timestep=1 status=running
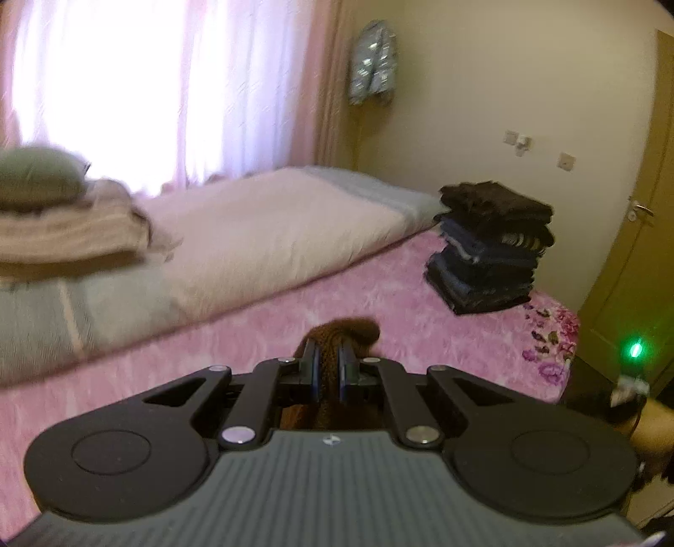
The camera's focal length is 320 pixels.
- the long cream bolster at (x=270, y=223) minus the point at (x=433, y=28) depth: -0.70 m
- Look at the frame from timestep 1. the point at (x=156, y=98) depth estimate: 1.34 m
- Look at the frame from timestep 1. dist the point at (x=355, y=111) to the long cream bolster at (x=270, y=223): 1.78 m
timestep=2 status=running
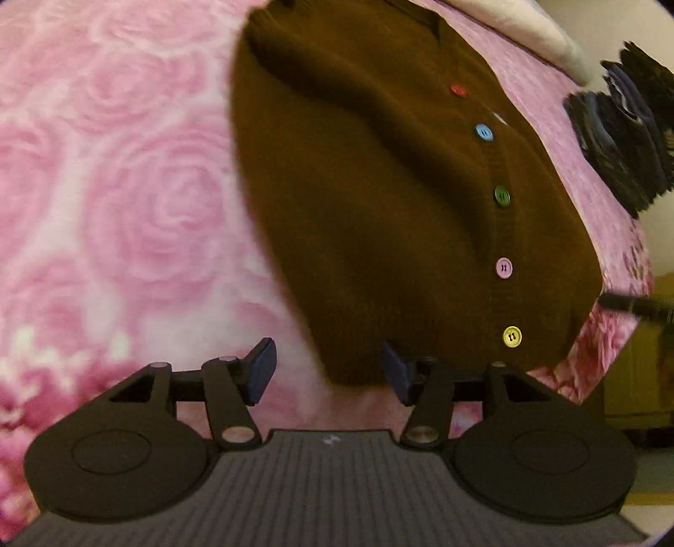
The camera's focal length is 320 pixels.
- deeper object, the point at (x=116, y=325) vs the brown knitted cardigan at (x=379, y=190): the brown knitted cardigan at (x=379, y=190)
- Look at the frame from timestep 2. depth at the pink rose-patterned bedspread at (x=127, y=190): 0.16 m
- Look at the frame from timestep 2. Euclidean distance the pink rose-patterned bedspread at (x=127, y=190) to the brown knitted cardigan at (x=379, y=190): 0.16 m
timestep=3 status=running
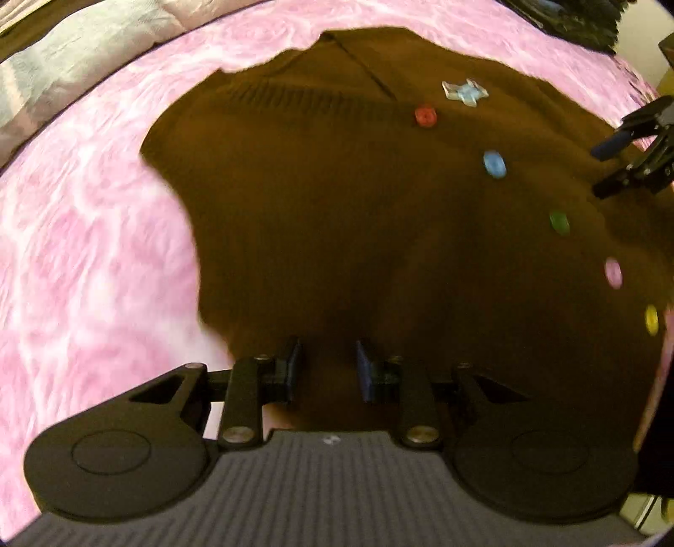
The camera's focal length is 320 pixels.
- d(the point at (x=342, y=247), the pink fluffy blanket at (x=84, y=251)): 0.22 m
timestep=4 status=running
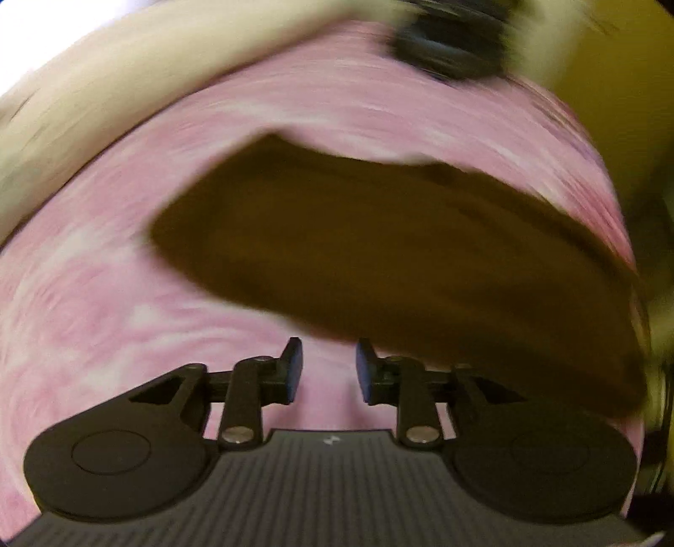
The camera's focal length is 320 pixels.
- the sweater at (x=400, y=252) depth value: 0.27 m
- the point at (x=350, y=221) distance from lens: 0.29 m
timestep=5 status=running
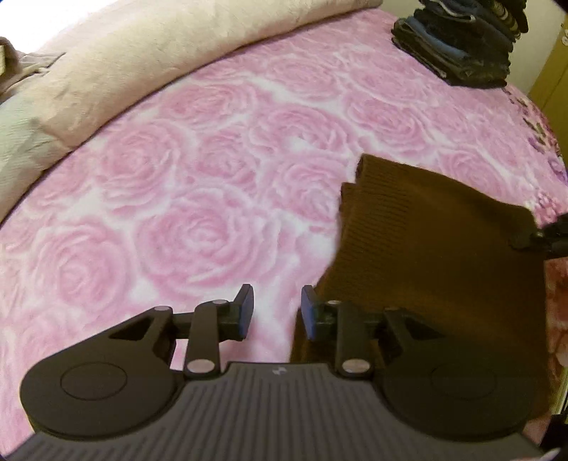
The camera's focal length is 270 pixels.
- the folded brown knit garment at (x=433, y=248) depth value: 0.21 m
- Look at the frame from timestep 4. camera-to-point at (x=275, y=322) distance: 0.23 m
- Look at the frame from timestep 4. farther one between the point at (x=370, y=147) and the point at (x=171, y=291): the point at (x=370, y=147)
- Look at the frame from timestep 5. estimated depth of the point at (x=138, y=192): 0.26 m
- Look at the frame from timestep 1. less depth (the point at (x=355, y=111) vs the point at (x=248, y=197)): the point at (x=248, y=197)
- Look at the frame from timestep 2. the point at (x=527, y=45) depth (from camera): 0.53 m
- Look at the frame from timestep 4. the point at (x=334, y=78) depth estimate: 0.52 m
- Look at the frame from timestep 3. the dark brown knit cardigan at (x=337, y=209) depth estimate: 0.17 m
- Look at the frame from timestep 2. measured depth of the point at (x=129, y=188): 0.16 m
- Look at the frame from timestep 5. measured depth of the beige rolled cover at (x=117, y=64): 0.28 m
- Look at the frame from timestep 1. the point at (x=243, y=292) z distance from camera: 0.74 m
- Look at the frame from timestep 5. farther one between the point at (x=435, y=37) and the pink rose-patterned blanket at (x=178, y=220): the point at (x=435, y=37)
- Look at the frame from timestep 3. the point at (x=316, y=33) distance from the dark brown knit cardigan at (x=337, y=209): 0.33 m
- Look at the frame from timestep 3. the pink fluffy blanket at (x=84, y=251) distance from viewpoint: 0.20 m
